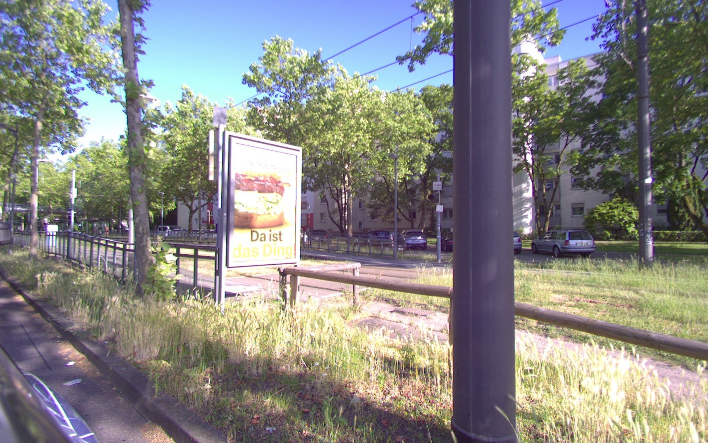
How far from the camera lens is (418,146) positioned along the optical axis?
26956mm

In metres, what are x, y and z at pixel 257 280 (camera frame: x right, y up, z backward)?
(-2.43, -1.57, -9.83)

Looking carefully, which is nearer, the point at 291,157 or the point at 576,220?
the point at 291,157

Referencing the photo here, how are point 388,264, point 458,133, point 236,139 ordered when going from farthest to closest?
point 388,264 → point 236,139 → point 458,133

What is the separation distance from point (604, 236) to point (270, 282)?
3359cm

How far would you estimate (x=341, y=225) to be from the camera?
145 feet

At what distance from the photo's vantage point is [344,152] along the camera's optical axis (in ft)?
95.7

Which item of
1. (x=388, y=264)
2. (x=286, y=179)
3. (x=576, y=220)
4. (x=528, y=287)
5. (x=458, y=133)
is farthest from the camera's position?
(x=576, y=220)

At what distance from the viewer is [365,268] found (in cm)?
1353

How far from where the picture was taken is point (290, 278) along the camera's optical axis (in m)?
10.3

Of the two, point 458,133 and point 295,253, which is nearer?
point 458,133

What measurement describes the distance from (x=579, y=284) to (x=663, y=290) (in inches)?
118

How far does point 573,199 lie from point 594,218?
571cm

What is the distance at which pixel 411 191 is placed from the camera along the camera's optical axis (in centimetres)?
4681

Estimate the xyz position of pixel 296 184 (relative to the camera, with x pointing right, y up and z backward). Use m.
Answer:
(-0.89, 0.59, -6.28)

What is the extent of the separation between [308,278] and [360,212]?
142ft

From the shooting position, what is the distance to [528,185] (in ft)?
122

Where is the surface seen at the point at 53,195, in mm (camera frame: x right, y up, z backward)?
(-49302, 3981, -61538)

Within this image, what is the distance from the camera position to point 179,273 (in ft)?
19.9

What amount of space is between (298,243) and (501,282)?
573cm

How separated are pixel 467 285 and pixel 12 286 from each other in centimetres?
1081

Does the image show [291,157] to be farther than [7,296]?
No

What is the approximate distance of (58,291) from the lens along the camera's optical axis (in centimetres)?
687
